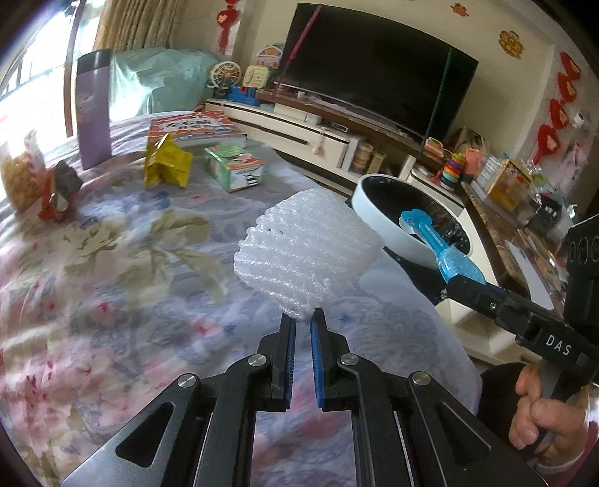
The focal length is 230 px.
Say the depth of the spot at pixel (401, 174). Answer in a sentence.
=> In this image, the depth of the spot at pixel (401, 174) is roughly 48.6 in.
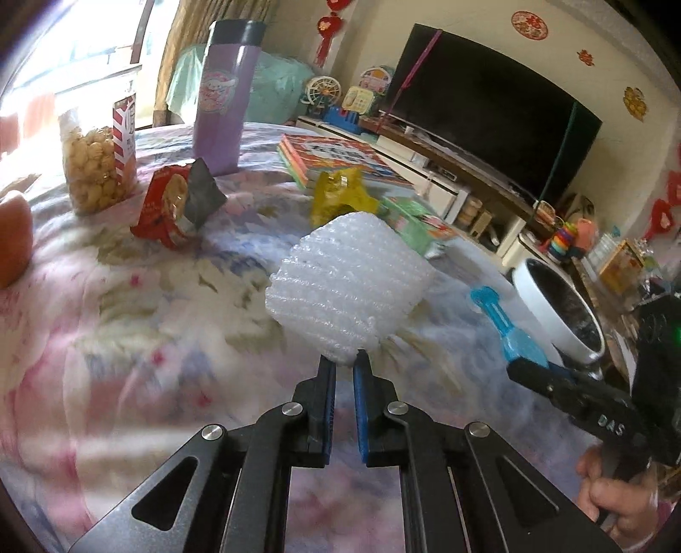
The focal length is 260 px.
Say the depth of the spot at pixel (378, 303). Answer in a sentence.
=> In this image, the depth of the spot at pixel (378, 303) is roughly 4.3 in.
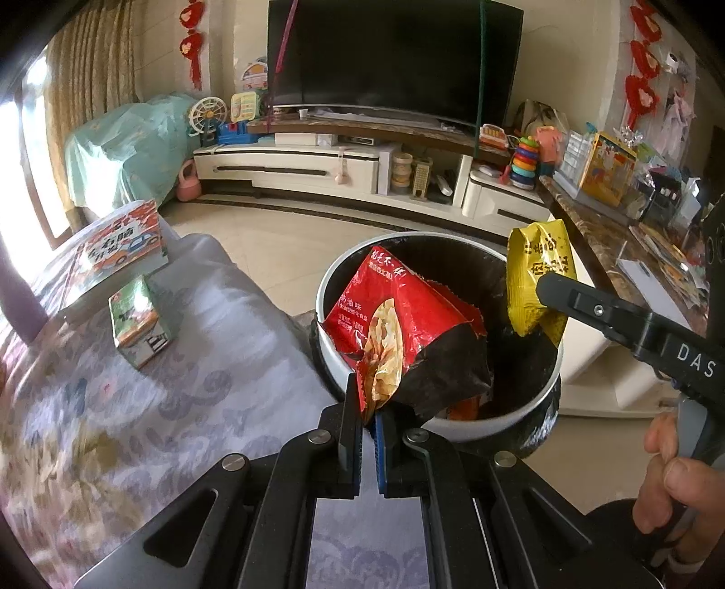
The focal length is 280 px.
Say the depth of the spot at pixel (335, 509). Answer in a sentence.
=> In this image, the depth of the spot at pixel (335, 509) is roughly 5.4 in.
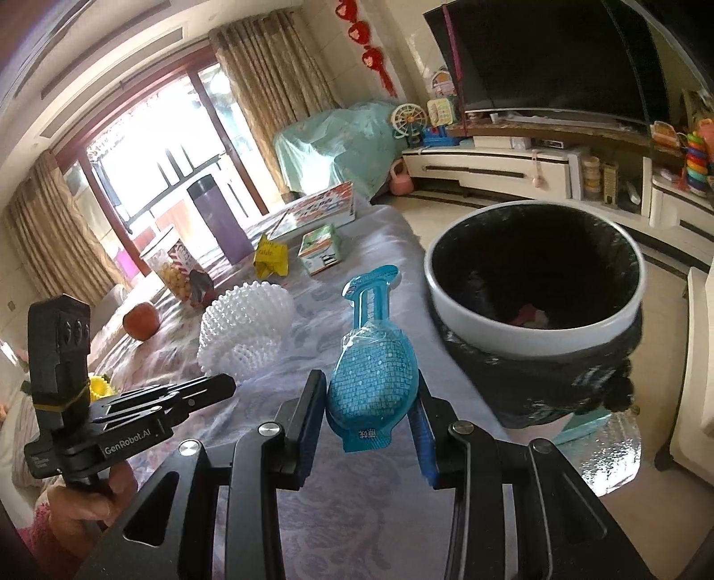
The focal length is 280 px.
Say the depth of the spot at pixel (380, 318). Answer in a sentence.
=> In this image, the depth of the spot at pixel (380, 318) is roughly 4.8 in.
